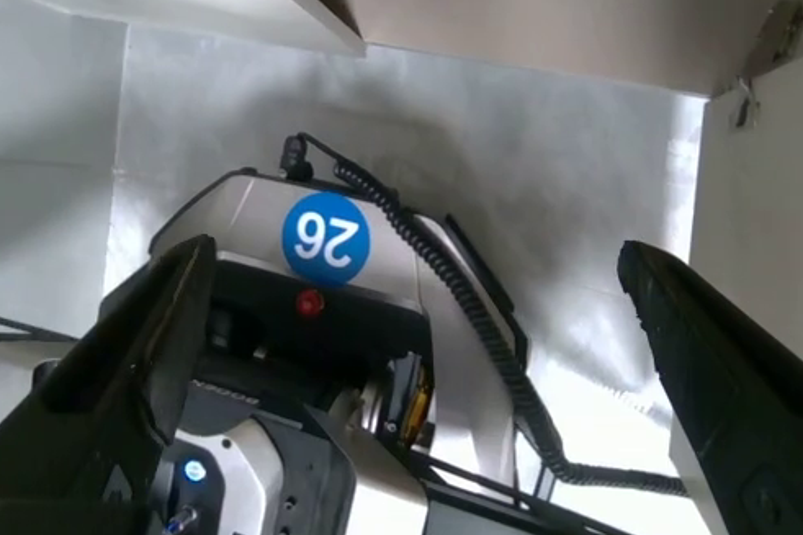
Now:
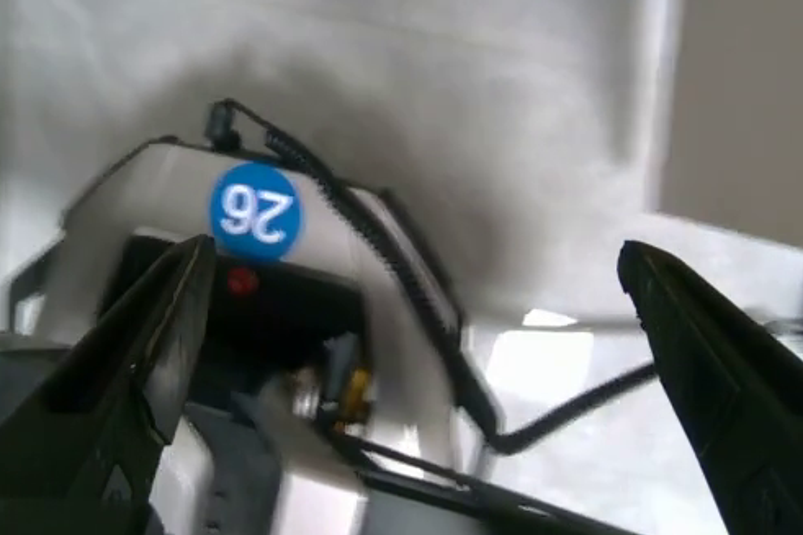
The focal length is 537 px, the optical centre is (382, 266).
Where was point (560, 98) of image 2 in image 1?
[574, 309]
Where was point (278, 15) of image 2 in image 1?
hidden
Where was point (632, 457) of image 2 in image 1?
out of view
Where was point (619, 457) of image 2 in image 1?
out of view
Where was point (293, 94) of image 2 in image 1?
hidden
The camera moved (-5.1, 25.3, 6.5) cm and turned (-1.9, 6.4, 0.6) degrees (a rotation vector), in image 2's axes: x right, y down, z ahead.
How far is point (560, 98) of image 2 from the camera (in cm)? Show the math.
In image 1: (574, 309)
Lens distortion: small
With the camera's turn undone = (574, 309) rotated by (1.9, -6.4, -0.6) degrees = (509, 288)
Shift in y = 288 - 98 = 190 px
Pixels from centre = 288 - 266 = 22 px
Depth = (focal length * move down - pixels from centre * move ahead) / shift = (537 * 25.3 - 22 * 6.5) / 190 = (13586.1 - 143) / 190 = 13443.1 / 190 = 70.8 cm
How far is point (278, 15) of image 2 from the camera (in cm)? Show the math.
In image 1: hidden, so can't triangulate
Depth: about 73.7 cm
